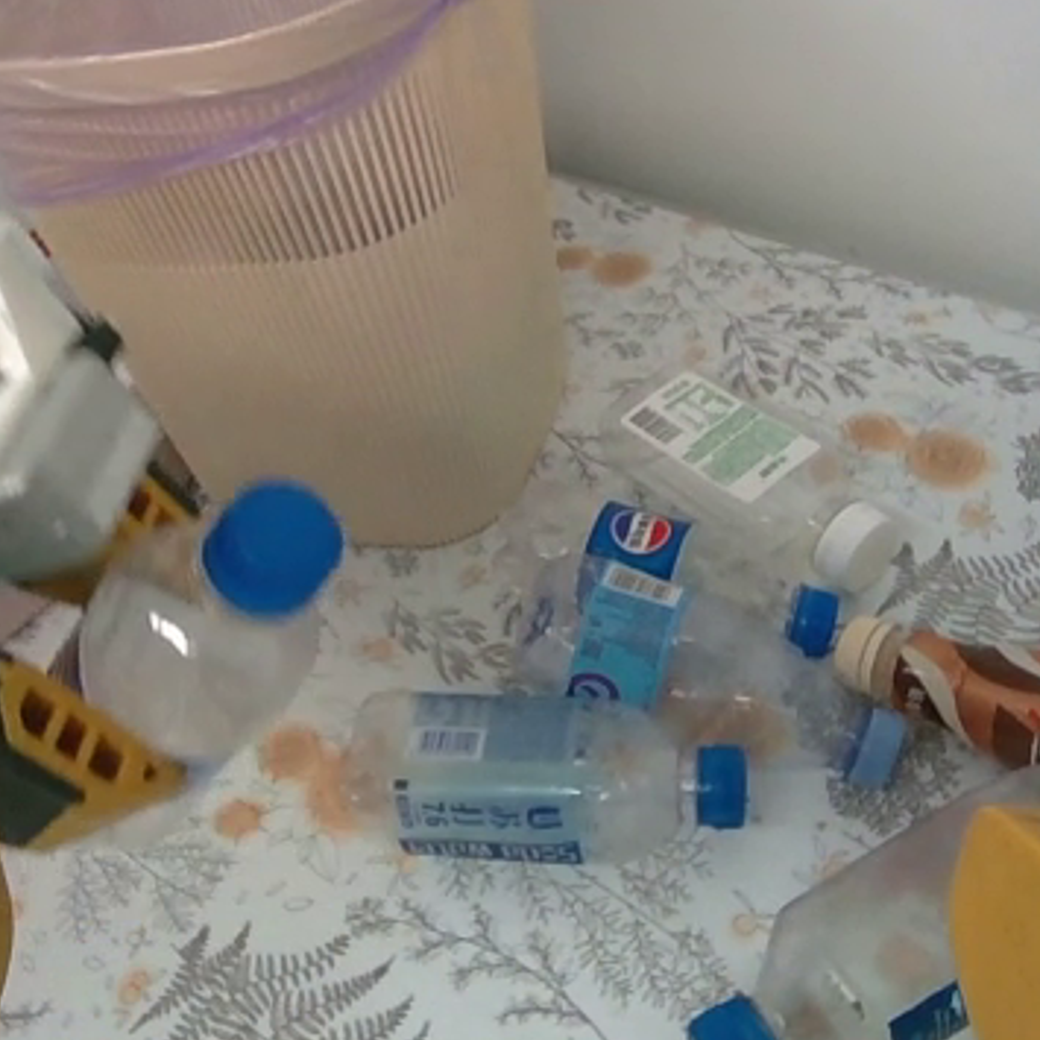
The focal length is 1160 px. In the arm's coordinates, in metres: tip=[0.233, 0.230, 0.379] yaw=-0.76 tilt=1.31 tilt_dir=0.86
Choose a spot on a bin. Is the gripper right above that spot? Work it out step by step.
Bin: pixel (326, 306)
Where the gripper would land: below the image
Error right in the image ≈ -0.100 m
Error up in the image ≈ 0.366 m
Image right, in the arm's axes = (cos(yaw), sin(yaw)) = (cos(-0.76), sin(-0.76)) = (0.725, -0.689)
Image up, in the arm's axes = (-sin(yaw), cos(yaw)) = (0.689, 0.725)
Move = error right × image right + error up × image up = -0.100 × (0.725, -0.689) + 0.366 × (0.689, 0.725) = (0.180, 0.334) m
Target = tip + move = (0.233, 0.230) + (0.180, 0.334) = (0.413, 0.564) m
Distance to move = √(0.180² + 0.334²) = 0.379 m
Lined up (within 0.02 m)? 0.379 ≥ 0.02, so no
